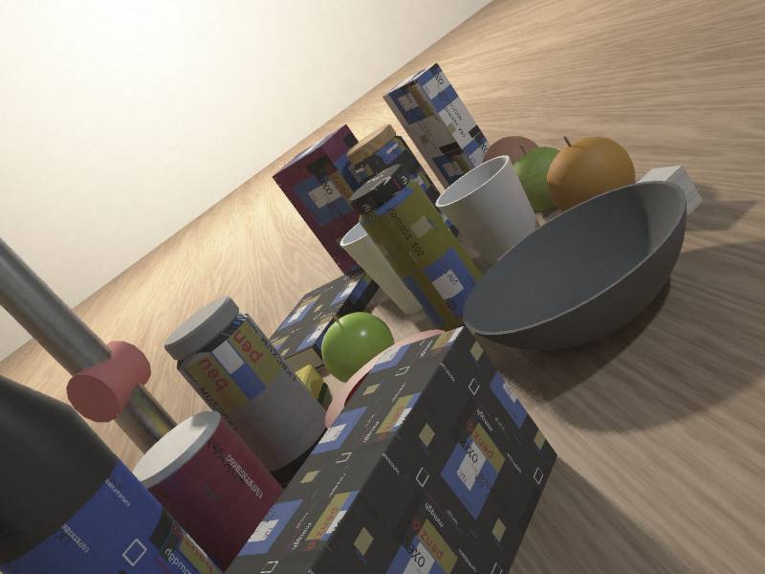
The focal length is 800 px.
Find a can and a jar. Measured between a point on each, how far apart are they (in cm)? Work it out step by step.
Can: pixel (209, 484), depth ≈ 50.6 cm
Jar: pixel (417, 245), depth ≈ 66.8 cm
Difference across the image ≈ 21.0 cm
Depth difference = 66.8 - 50.6 = 16.2 cm
Total distance = √(difference across the image² + depth difference²) = √(21.0² + 16.2²) = 26.5 cm
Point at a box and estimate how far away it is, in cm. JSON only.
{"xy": [438, 123], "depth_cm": 91.9}
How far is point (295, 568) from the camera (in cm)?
32.6
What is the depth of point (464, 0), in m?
3.925
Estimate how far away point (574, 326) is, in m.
0.496
